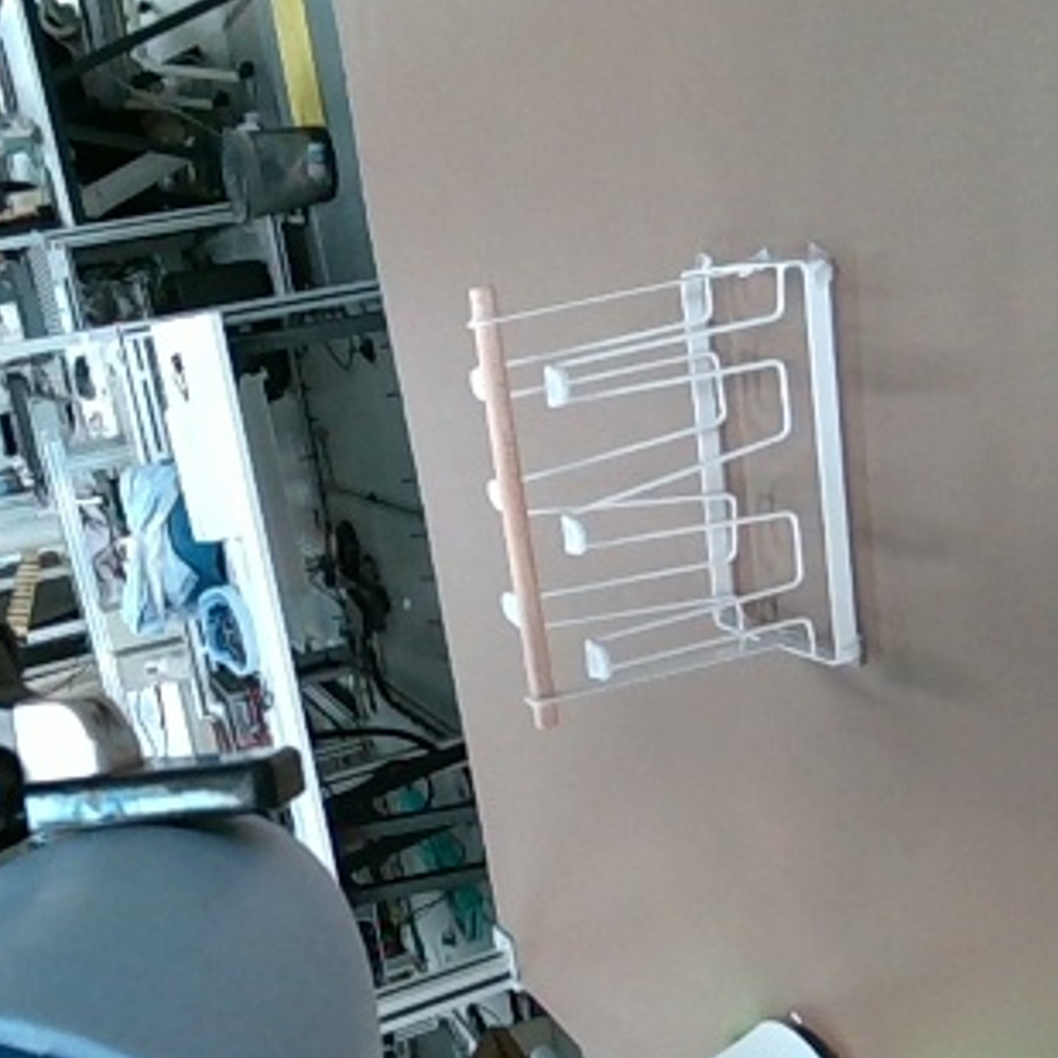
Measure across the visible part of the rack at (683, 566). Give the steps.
True size ≈ 26.3 cm
Opposite edges: (647, 286), (700, 666)
Size in the image = √((700 - 647)² + (666 - 286)²) = 384 px
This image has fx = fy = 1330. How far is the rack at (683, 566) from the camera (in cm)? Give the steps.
Distance from the camera = focal length × true size / size in the image = 1330 × 26.3 / 384 = 91.1 cm
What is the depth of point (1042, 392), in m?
0.596
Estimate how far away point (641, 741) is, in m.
1.105
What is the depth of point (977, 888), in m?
0.736
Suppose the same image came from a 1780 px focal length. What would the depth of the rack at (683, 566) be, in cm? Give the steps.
Distance from the camera = focal length × true size / size in the image = 1780 × 26.3 / 384 = 121.9 cm
